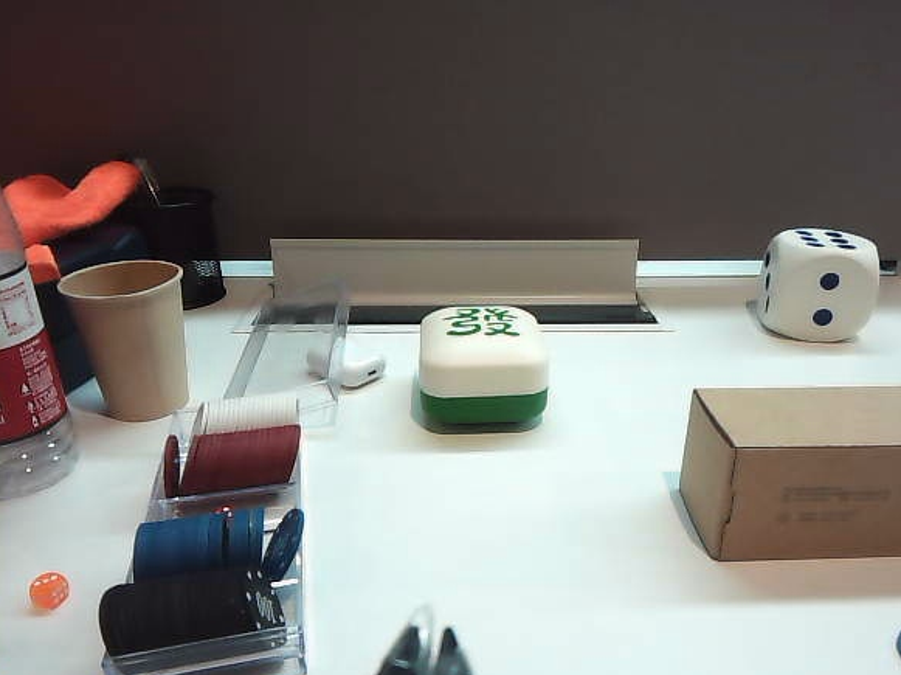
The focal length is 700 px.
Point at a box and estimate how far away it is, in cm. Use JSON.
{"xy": [833, 470], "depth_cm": 34.1}
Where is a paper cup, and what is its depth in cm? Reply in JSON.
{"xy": [127, 337], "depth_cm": 44.7}
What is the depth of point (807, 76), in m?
0.674
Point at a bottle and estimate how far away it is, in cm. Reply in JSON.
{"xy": [16, 388], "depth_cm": 37.6}
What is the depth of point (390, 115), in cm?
67.1
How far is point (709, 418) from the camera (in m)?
0.361
